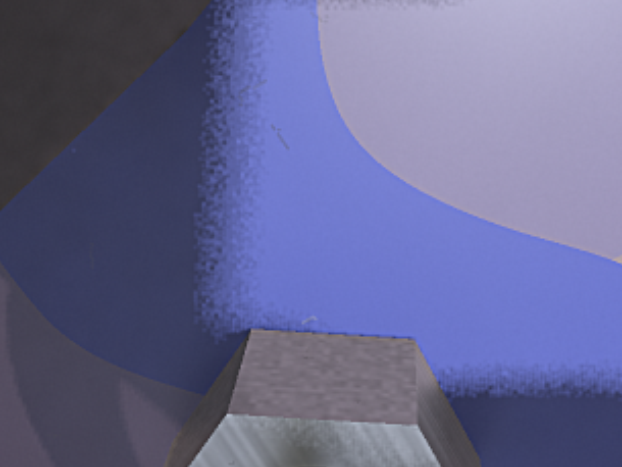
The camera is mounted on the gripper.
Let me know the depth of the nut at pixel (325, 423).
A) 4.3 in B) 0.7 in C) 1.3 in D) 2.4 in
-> A
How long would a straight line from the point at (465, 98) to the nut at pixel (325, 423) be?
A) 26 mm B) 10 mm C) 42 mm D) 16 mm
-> C
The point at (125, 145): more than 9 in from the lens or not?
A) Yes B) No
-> B
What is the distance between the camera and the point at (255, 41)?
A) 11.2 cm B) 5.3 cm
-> A
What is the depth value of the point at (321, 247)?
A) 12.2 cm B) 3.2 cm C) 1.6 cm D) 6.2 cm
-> A
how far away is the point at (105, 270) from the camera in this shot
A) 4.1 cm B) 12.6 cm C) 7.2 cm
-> B
